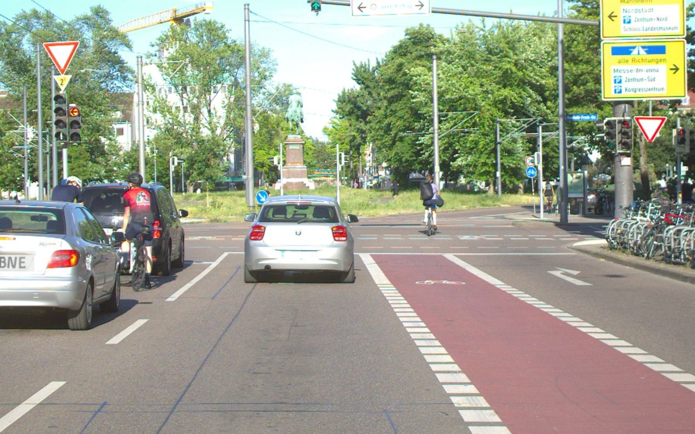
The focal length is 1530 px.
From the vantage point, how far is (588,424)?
10.1 metres

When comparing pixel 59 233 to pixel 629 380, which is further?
pixel 59 233

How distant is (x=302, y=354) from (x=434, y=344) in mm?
1643

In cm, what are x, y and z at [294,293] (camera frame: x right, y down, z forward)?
(-79, 112, 2268)

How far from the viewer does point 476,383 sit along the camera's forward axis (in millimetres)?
12226

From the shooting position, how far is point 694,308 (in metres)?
20.5

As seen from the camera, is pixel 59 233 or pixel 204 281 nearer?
pixel 59 233

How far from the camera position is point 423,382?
40.3 ft

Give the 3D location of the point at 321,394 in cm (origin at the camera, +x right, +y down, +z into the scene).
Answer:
(-20, 132, 1145)

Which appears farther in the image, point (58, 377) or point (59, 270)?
point (59, 270)

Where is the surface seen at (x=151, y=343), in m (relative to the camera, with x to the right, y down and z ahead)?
(-1.96, 1.25, 15.32)

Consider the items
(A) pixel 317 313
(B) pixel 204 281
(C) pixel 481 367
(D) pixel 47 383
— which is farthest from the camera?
(B) pixel 204 281

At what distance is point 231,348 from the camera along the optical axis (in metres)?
15.0

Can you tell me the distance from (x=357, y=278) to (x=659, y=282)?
5.35 meters

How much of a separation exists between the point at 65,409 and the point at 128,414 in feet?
1.56

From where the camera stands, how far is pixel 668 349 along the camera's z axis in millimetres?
14944

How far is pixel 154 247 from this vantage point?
2315cm

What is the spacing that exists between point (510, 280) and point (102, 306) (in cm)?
1071

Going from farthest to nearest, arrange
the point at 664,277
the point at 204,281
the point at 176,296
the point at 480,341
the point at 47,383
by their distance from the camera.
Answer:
the point at 664,277 → the point at 204,281 → the point at 176,296 → the point at 480,341 → the point at 47,383

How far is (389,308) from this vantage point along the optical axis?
65.2ft

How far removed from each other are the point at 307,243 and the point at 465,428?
1373 centimetres

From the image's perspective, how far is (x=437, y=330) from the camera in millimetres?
16619

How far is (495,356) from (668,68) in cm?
2656
